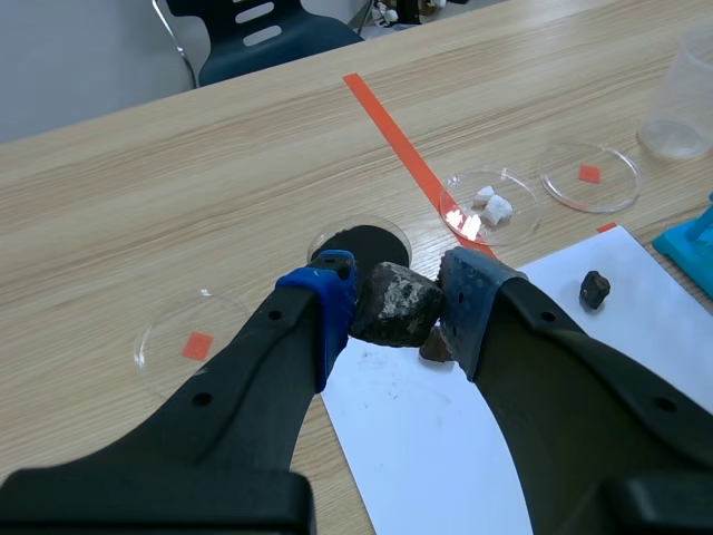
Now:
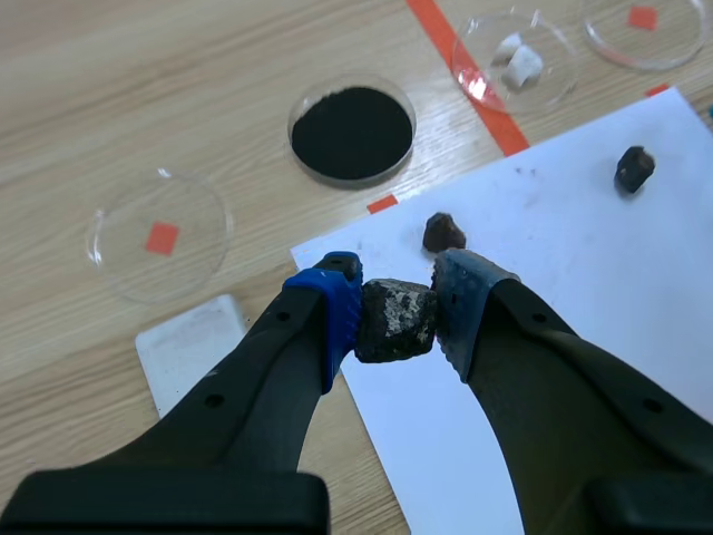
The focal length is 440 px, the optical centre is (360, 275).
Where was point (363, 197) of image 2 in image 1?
hidden
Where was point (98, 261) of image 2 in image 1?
[142, 365]
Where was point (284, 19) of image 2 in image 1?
[307, 175]
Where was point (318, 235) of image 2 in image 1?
hidden
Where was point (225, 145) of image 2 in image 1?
[256, 270]
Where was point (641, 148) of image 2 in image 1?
[596, 272]
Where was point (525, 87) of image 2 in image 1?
[499, 225]
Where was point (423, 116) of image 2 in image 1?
[418, 248]
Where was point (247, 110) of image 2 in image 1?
[275, 244]
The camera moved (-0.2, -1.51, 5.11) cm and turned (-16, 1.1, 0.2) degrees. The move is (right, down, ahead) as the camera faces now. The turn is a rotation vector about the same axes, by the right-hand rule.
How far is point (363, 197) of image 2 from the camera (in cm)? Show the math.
In image 1: hidden, so can't triangulate
Depth ≈ 28.9 cm
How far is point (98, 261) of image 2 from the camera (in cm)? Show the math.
In image 1: (142, 365)
Lens distortion: small
With the camera's turn undone = (142, 365) rotated by (16, -1.1, -0.2) degrees = (135, 242)
Shift in x = 135 - 98 = 37 px
Pixels from centre = 135 - 360 = -225 px
Depth = (focal length × move right - pixels from centre × move ahead) / shift = (440 × (-0.2) - (-225) × 5.11) / 37 = (-88 - (-1149.75)) / 37 = 1061.75 / 37 = 28.7 cm
